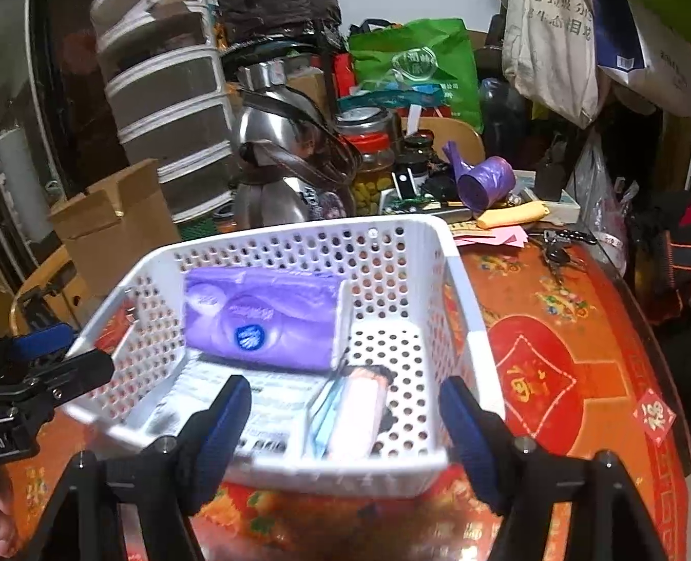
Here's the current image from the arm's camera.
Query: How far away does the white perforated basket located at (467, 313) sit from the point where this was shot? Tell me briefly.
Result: 16.2 cm.
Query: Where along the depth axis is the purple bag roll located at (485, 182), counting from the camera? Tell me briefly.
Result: Around 42.4 cm.
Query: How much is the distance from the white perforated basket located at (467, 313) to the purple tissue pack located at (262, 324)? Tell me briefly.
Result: 13.7 cm or so.
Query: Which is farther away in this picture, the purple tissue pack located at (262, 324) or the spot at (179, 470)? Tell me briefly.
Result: the purple tissue pack located at (262, 324)
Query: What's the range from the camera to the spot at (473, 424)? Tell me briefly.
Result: Around 8.5 cm.
